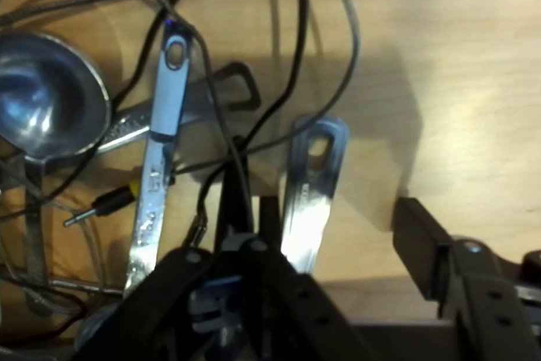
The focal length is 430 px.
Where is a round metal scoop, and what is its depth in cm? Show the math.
Pixel: (38, 95)
Edges: (3, 137), (73, 49)
Size in the image = √((73 − 3)² + (137 − 49)²) = 112 px
Real size ≈ 3.9 cm
Depth = focal length × real size / size in the image = 430 × 3.9 / 112 = 15.0 cm
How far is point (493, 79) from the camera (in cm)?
15.0
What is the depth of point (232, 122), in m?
0.156
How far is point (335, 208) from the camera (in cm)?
17.2
